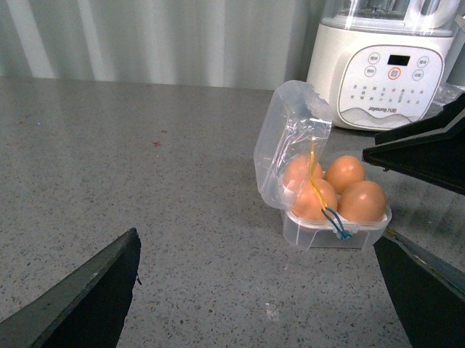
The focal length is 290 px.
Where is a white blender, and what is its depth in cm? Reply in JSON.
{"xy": [380, 51], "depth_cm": 42.7}
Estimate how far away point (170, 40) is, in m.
0.674
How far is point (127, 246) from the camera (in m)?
0.088
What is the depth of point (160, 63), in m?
0.701
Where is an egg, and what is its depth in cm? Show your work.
Location: (362, 202)
Endpoints: (362, 181), (362, 221)
Apparent size = 221 − 181 = 40 px
Physical size ≈ 3.5 cm
Distance from the camera = focal length × physical size ÷ apparent size = 290 × 3.5 ÷ 40 = 25.4 cm
